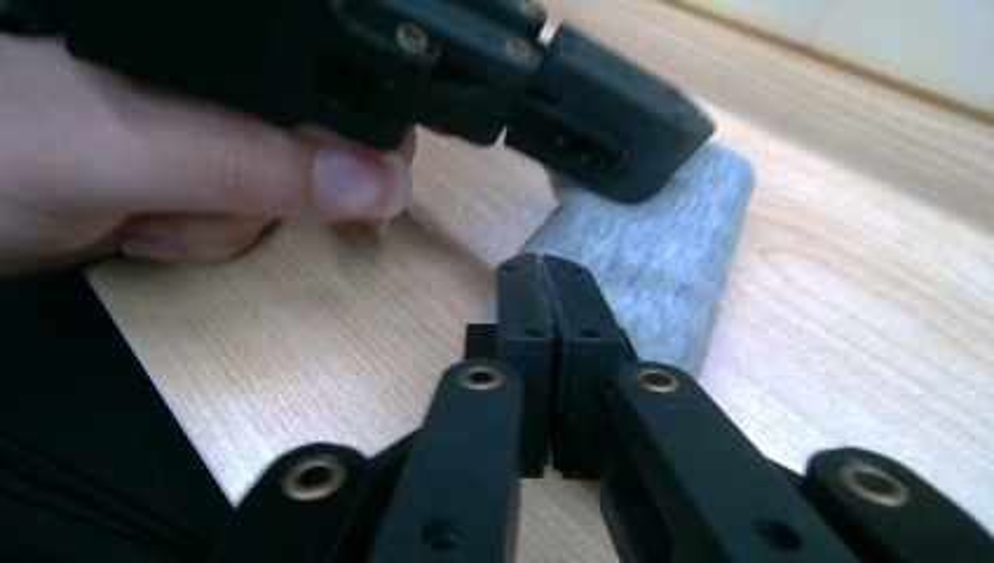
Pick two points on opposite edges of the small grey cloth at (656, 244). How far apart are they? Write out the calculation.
Physical size ~ 4.0 cm
Edges: (553, 215), (726, 265)
Size in the image = sqrt((726 - 553)**2 + (265 - 215)**2) = 180 px
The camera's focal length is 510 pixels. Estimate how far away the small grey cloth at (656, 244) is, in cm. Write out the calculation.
Distance = focal length * physical size / size in the image = 510 * 4.0 / 180 = 11.3 cm
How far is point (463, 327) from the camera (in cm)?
13.4
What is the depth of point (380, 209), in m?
0.091
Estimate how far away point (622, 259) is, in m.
0.110
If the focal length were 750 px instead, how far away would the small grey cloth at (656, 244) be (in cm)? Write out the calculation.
Distance = focal length * physical size / size in the image = 750 * 4.0 / 180 = 16.7 cm
